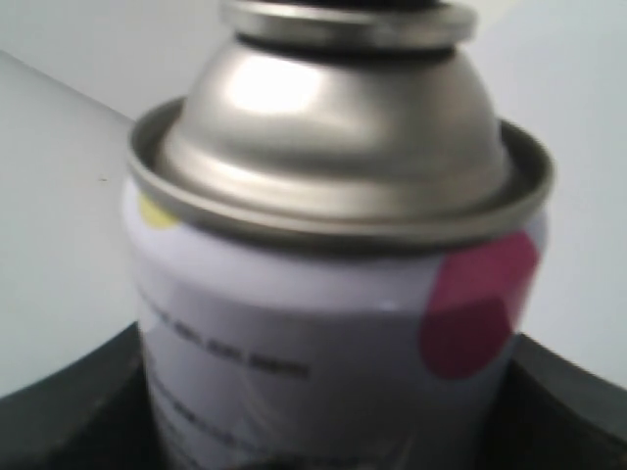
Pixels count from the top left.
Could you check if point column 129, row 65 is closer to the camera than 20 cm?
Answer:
no
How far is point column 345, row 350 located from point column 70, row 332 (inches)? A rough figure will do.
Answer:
roughly 17 in
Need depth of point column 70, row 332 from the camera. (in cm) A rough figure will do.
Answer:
Roughly 44 cm.
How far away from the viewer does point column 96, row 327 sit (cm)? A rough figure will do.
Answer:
Close to 45 cm.
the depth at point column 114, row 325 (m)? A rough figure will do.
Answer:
The depth is 0.46 m.
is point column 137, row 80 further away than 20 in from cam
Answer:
no
